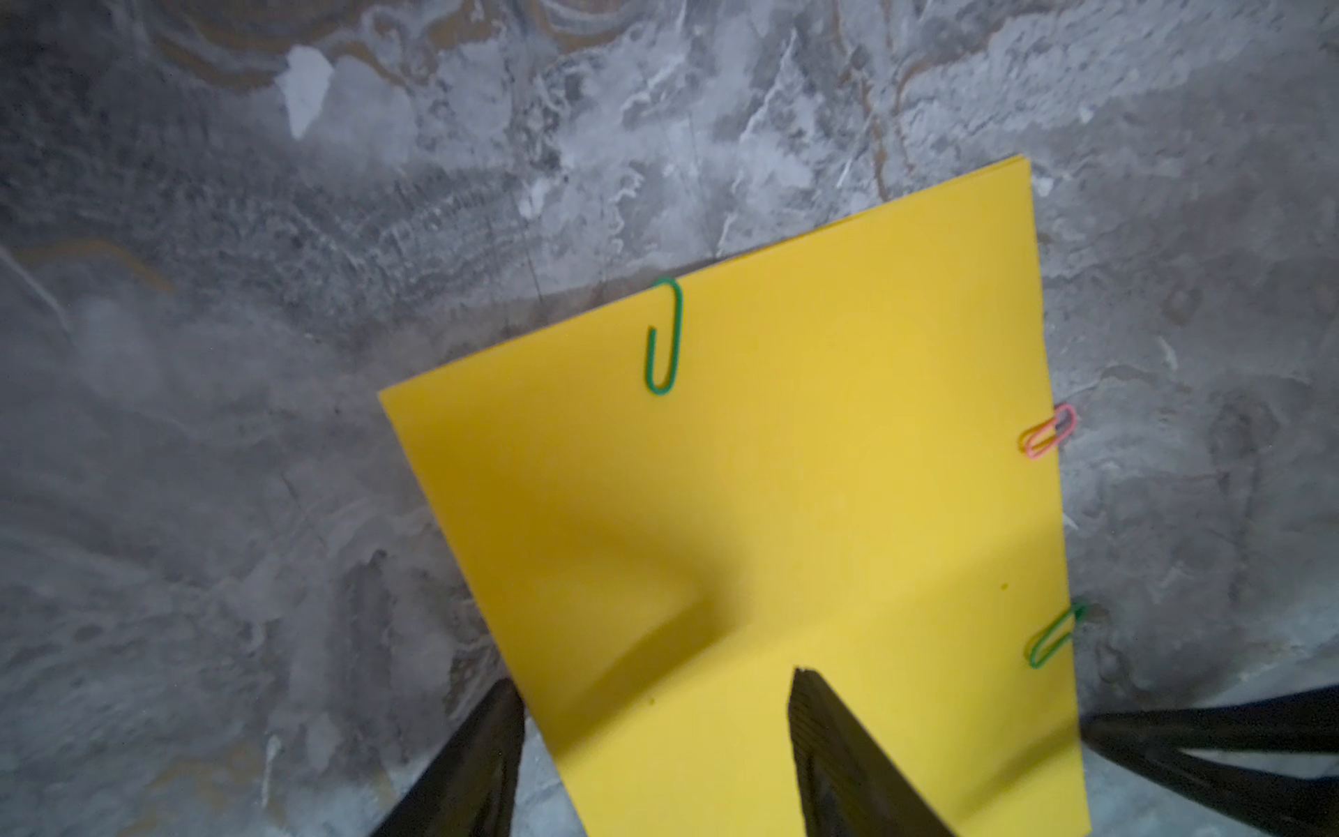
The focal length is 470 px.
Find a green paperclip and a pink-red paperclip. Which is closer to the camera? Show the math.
Green paperclip: at (667, 280), depth ≈ 9.3 cm
Pink-red paperclip: at (1039, 443), depth ≈ 12.7 cm
Comparison: 9.3 < 12.7
Closer to the camera: green paperclip
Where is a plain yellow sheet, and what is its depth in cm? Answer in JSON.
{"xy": [811, 513], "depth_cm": 11.0}
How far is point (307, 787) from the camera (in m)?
0.09
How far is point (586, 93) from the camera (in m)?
0.09
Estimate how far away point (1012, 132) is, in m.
0.11
